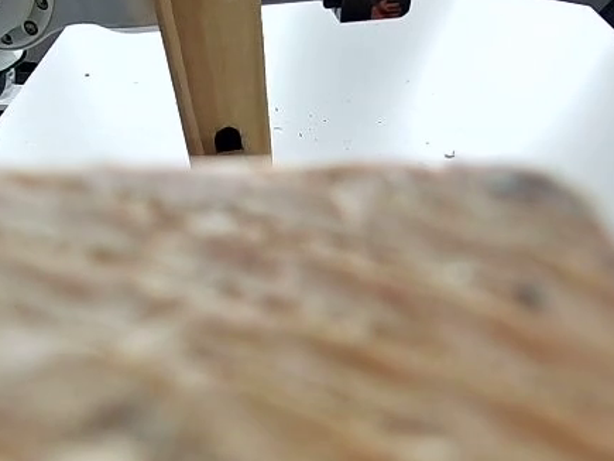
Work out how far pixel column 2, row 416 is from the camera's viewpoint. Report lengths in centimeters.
9.1 cm.
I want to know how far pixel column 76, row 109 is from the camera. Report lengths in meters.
0.371 m.
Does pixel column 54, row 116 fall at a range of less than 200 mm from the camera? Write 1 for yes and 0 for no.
0
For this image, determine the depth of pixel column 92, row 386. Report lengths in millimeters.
103 mm.
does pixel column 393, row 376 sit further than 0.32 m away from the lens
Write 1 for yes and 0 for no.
0
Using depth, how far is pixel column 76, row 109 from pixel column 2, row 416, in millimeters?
345 mm.
